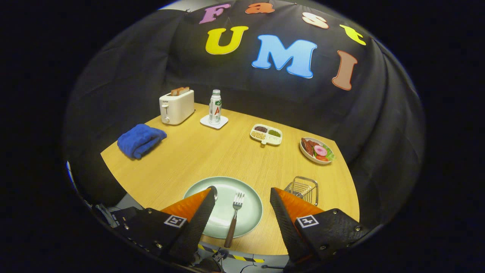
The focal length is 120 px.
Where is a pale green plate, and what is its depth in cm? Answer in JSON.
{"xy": [250, 212], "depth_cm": 27.3}
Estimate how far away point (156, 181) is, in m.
0.304
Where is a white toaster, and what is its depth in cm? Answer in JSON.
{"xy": [177, 107], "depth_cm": 53.5}
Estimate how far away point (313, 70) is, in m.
0.474
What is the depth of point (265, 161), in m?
0.459
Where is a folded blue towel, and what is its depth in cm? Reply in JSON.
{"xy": [140, 140], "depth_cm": 33.4}
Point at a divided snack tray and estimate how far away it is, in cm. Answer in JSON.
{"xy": [266, 135], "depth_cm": 60.4}
